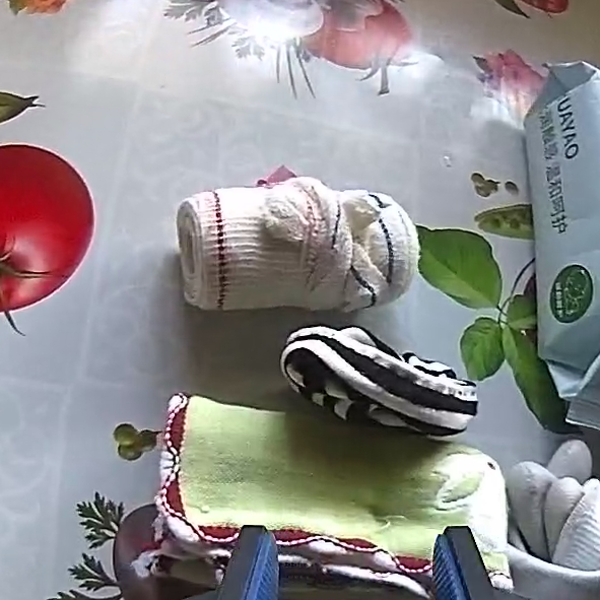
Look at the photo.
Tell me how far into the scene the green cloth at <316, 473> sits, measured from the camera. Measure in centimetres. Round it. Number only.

18

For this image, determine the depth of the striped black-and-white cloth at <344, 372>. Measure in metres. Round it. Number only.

0.17

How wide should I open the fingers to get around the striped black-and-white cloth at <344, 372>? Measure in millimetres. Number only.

25

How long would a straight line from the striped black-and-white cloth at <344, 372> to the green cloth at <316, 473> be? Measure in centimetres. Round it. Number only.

3

